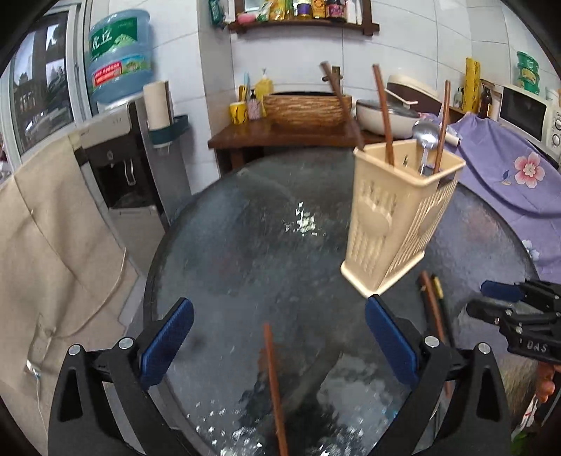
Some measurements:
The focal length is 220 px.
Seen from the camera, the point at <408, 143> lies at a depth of 8.1 inches.
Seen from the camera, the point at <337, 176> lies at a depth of 18.3 inches.
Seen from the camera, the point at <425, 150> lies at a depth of 8.1 inches.
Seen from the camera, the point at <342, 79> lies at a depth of 35.1 inches.
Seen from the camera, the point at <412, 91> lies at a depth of 26.8 inches.
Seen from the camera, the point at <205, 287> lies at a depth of 10.1 inches.
